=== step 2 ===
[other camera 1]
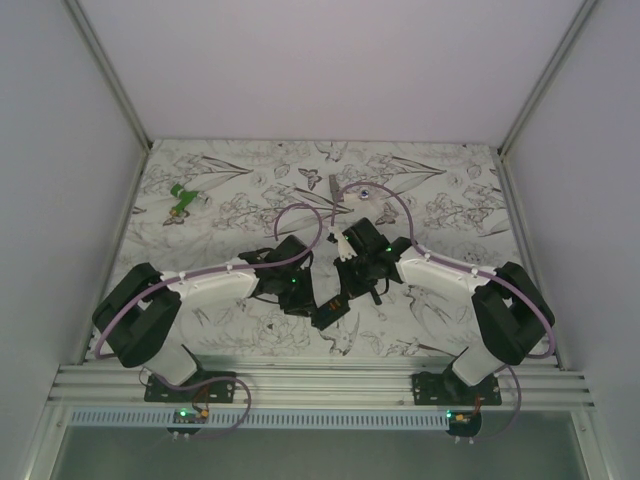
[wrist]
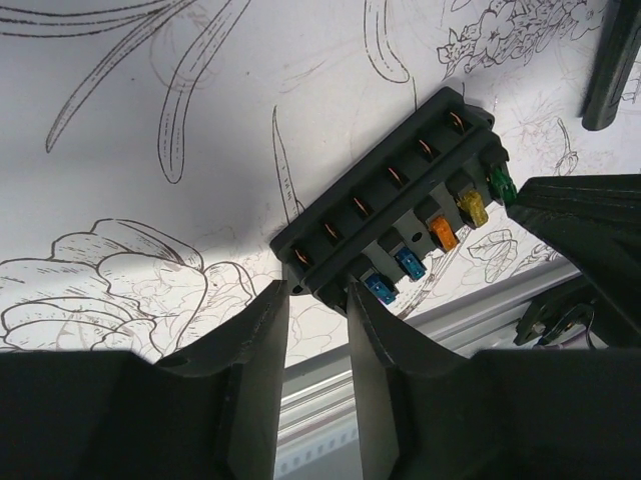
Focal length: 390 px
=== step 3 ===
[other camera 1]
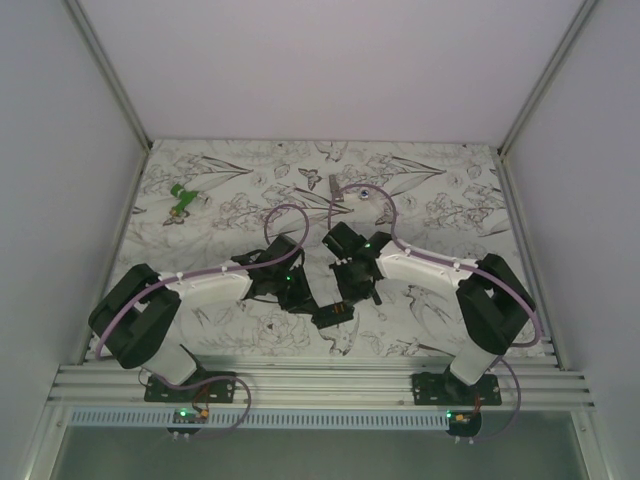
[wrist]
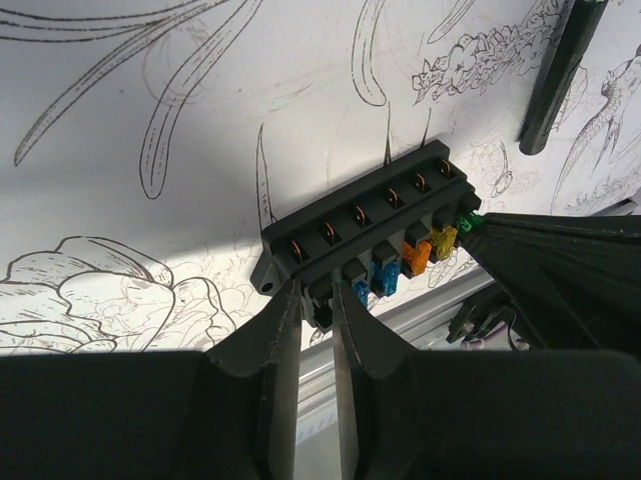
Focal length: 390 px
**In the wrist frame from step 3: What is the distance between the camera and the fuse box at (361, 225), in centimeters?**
16.1 centimeters

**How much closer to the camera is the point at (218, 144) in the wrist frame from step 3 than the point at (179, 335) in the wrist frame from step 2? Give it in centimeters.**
5.3 centimeters

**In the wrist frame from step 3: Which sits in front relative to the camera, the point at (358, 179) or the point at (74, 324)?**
the point at (74, 324)

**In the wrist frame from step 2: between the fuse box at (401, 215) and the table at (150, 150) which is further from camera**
the fuse box

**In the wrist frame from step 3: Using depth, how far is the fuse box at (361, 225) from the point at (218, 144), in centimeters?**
6.8 centimeters

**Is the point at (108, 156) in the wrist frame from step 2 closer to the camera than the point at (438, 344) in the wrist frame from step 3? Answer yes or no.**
yes

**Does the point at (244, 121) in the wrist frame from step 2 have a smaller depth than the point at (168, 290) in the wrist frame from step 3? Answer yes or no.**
yes

